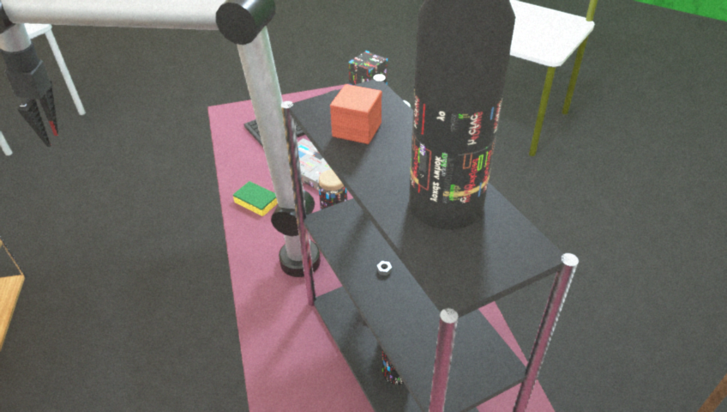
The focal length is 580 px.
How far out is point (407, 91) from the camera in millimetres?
2897

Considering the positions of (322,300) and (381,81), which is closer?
(381,81)

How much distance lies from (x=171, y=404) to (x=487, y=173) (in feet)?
4.647

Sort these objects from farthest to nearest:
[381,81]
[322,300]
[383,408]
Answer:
[322,300] → [383,408] → [381,81]

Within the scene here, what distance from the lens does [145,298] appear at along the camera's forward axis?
6.495 ft

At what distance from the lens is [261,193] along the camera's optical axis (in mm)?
1365

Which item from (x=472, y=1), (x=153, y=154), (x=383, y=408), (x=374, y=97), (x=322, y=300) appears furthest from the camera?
(x=153, y=154)

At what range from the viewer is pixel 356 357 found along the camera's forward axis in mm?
1055

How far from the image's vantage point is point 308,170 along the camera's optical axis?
1423 mm

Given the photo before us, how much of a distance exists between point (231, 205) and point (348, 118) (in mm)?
698

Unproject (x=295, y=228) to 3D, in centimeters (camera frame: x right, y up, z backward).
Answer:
(-13.1, -4.4, -111.3)

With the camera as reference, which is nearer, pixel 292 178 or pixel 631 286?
pixel 292 178

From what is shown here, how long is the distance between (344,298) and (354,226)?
23.1 cm

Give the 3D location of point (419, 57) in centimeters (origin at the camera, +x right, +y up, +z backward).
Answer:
(5.2, 13.8, -53.8)

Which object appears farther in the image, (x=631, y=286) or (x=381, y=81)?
(x=631, y=286)

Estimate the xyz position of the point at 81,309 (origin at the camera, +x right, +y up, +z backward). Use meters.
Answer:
(-0.948, -0.348, -1.950)

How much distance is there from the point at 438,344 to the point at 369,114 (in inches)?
12.07

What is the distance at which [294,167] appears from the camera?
912 mm

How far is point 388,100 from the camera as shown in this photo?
844 mm

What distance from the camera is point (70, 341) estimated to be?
1.859 m

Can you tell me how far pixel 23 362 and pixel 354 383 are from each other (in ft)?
4.299

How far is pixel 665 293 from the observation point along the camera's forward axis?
195.4 cm

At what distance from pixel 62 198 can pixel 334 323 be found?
1.732 meters
